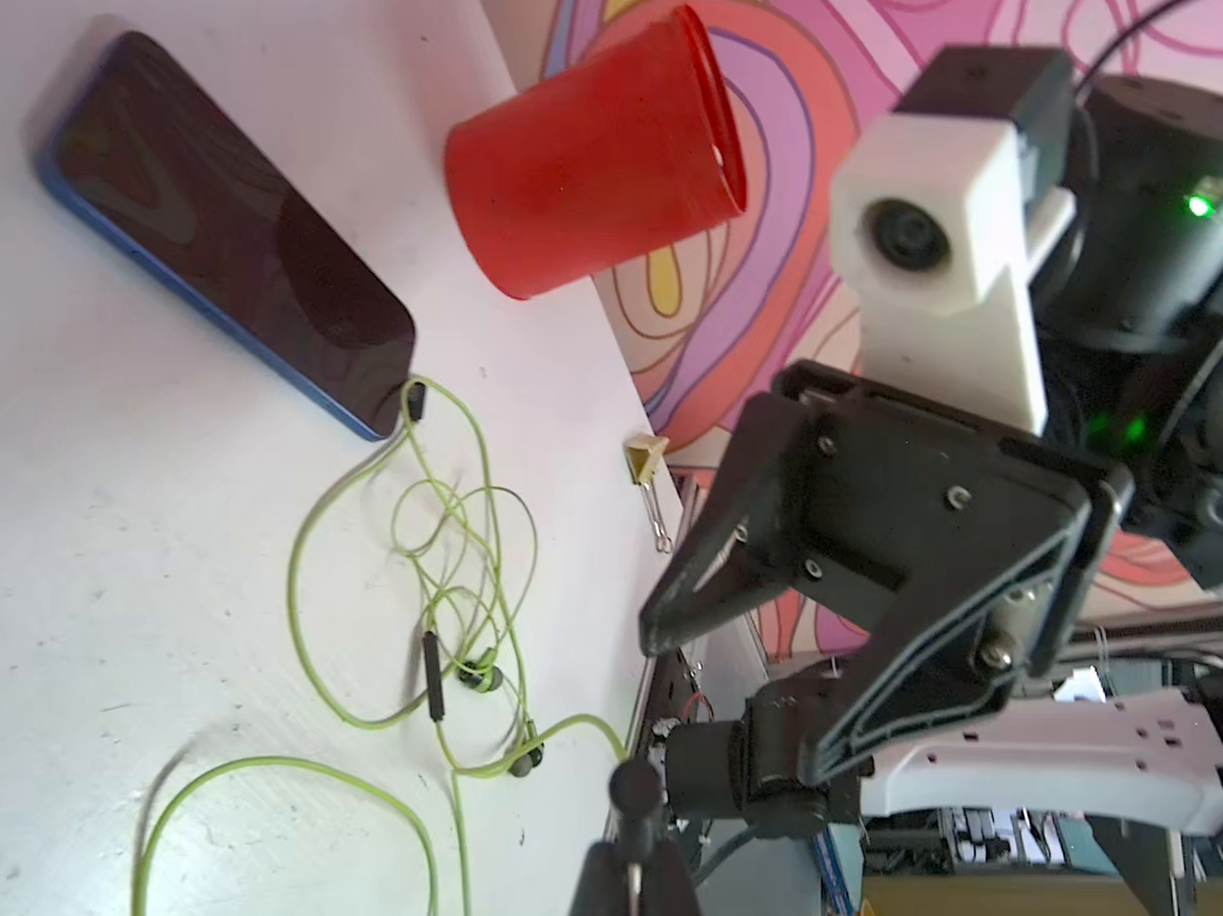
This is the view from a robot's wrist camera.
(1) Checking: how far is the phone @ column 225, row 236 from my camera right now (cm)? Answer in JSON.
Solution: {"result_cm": 24.9}
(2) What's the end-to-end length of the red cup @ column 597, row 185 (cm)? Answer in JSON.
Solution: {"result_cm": 18.3}
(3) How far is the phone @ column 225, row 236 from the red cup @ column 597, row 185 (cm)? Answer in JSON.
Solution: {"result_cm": 19.4}
